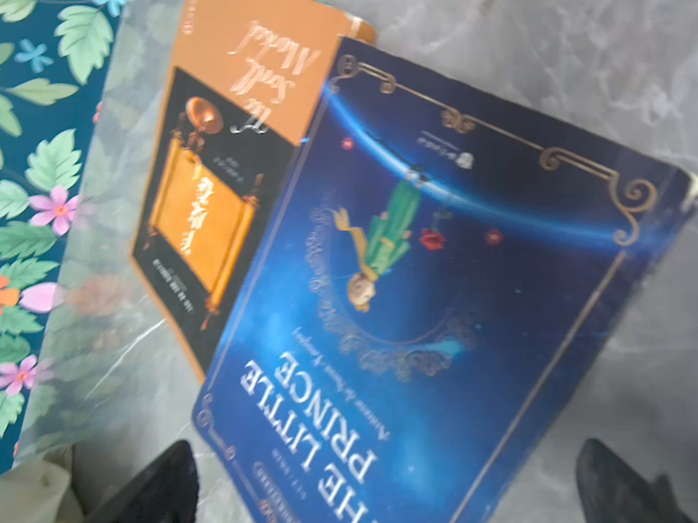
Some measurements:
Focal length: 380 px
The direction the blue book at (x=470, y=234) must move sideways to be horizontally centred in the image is left.
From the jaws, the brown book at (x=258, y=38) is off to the left as seen in the photo.
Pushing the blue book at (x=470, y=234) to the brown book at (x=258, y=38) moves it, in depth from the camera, farther
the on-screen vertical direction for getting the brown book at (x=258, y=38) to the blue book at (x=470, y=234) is down
